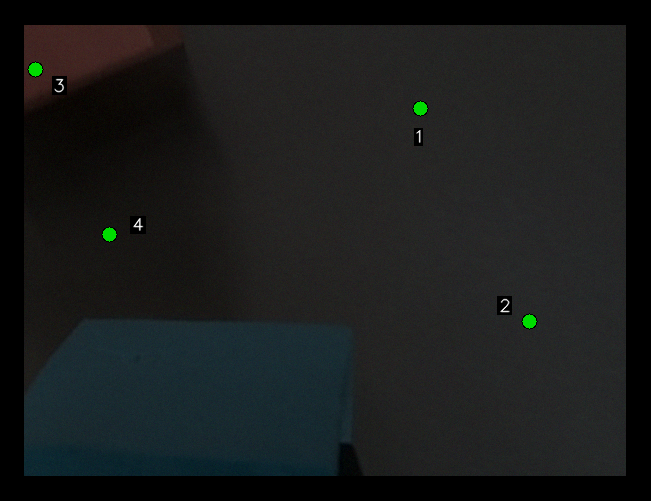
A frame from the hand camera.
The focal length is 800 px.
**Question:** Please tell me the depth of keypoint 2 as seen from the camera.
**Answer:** 260 millimetres.

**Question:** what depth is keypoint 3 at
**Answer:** 174 millimetres.

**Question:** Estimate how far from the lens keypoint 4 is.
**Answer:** 243 millimetres.

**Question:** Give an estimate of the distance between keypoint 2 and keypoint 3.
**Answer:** 167 millimetres.

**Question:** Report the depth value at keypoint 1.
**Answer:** 241 millimetres.

